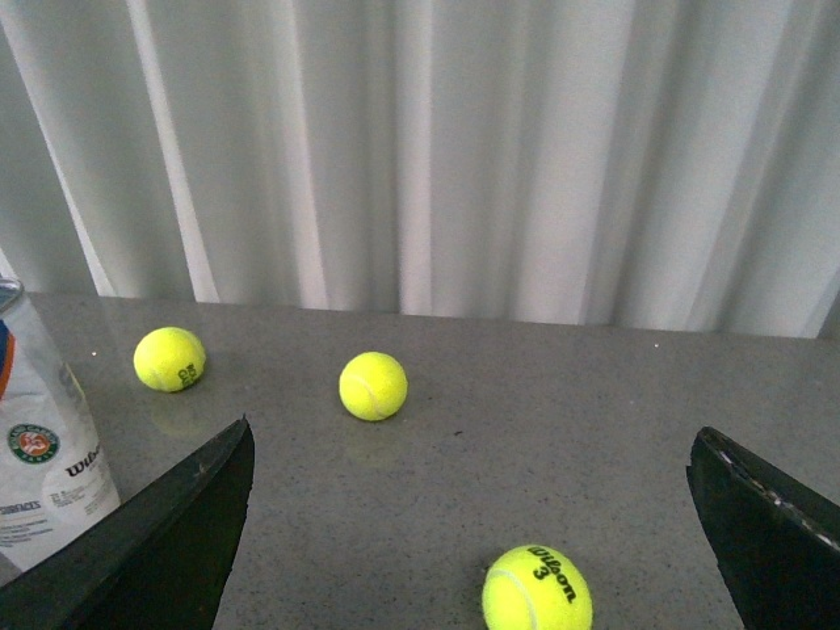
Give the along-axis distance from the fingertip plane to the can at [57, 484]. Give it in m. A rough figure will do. The approach-axis offset between the TCP and the can at [57, 484] is 0.15 m.
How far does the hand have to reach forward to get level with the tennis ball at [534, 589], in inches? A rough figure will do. Depth-wise, along the approach, the tennis ball at [534, 589] lies in front of the fingers by 4 in.
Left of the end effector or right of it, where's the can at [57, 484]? To line up with the can at [57, 484], the gripper must shift left.
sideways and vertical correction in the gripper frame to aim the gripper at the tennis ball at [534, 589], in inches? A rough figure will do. To center the tennis ball at [534, 589] on the tool axis, the gripper moves 2 in right and 9 in down.
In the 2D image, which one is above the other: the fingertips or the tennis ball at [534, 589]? In the 2D image, the fingertips are above the tennis ball at [534, 589].
